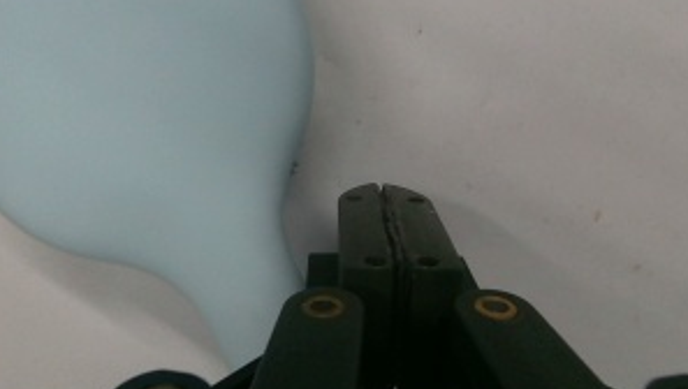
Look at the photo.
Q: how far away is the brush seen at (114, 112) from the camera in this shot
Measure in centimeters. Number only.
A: 10.1
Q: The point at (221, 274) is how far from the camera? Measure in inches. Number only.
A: 3.8
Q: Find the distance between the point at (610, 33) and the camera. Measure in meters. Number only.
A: 0.126
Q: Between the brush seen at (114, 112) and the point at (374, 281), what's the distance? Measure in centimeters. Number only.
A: 6.3
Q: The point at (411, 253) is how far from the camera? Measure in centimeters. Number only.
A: 8.0
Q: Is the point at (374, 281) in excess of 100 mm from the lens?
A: No
